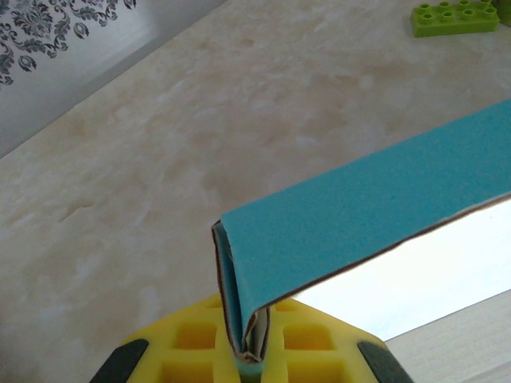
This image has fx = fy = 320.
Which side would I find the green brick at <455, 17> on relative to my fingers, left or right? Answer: Right.
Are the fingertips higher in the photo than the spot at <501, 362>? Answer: Yes.
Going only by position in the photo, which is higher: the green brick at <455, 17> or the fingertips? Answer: The green brick at <455, 17>.
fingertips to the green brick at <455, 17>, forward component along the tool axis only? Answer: 25 centimeters.
